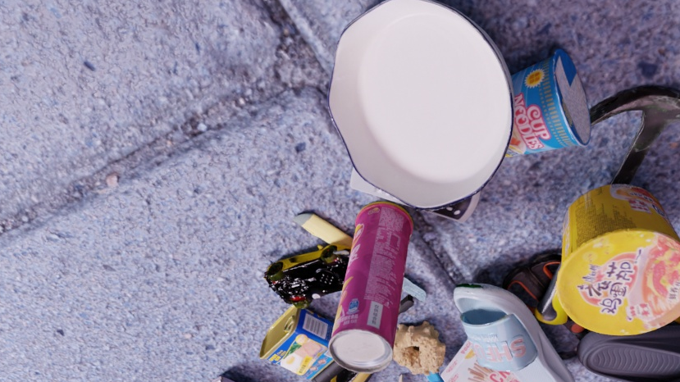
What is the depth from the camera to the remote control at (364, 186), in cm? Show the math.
Opposite edges: (350, 184), (474, 209)
Actual size parallel to the image plane ≈ 14.8 cm
Size in pixels = √((474 - 350)² + (209 - 184)²) = 126 px
Focal length ≈ 750 px
Distance from the camera = focal length × actual size / size in pixels = 750 × 14.8 / 126 = 88.1 cm
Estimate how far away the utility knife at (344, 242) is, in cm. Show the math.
Opposite edges: (299, 214), (424, 301)
Actual size parallel to the image plane ≈ 19.6 cm
Size in pixels = √((424 - 299)² + (301 - 214)²) = 152 px
Distance from the camera = focal length × actual size / size in pixels = 750 × 19.6 / 152 = 96.7 cm
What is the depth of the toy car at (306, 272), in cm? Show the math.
Opposite edges: (271, 288), (348, 251)
Actual size parallel to the image plane ≈ 11.1 cm
Size in pixels = √((348 - 271)² + (288 - 251)²) = 85 px
Distance from the camera = focal length × actual size / size in pixels = 750 × 11.1 / 85 = 97.9 cm
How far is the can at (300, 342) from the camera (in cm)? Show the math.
Opposite edges: (267, 331), (333, 361)
Actual size parallel to the image plane ≈ 10.3 cm
Size in pixels = √((333 - 267)² + (361 - 331)²) = 72 px
Distance from the camera = focal length × actual size / size in pixels = 750 × 10.3 / 72 = 107.3 cm
